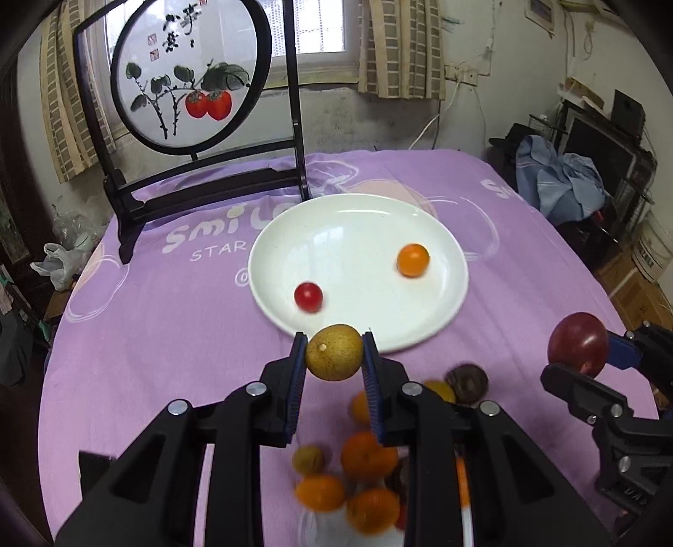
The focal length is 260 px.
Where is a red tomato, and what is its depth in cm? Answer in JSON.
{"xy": [307, 295], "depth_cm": 25.8}
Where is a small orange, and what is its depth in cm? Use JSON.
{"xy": [319, 492], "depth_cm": 13.8}
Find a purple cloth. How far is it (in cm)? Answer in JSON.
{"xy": [157, 329], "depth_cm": 26.0}
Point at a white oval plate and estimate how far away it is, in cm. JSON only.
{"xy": [342, 242], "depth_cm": 34.9}
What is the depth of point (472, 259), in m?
0.32
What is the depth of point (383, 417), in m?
0.07
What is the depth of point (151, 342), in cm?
24.8
